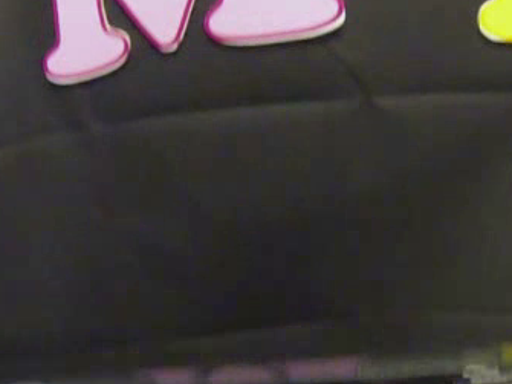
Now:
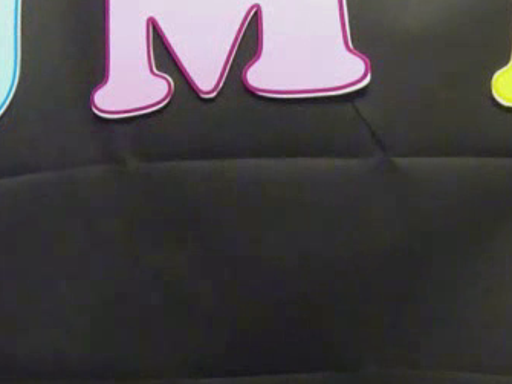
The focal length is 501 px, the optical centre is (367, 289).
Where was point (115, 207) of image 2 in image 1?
[81, 174]
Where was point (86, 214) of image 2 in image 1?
[52, 185]
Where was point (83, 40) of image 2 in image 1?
[29, 8]
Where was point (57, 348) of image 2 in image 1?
[40, 325]
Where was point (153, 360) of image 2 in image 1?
[140, 328]
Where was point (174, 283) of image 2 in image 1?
[153, 247]
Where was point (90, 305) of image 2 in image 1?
[69, 278]
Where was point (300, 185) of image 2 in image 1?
[276, 134]
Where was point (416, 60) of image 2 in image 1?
out of view
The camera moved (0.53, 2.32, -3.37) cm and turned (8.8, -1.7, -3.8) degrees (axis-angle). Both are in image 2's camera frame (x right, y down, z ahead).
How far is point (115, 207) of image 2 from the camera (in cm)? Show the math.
In image 1: (81, 174)
Lens distortion: too large to triangulate
Depth ≈ 59.6 cm
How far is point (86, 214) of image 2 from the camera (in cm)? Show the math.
In image 1: (52, 185)
Lens distortion: too large to triangulate
Depth ≈ 59.5 cm
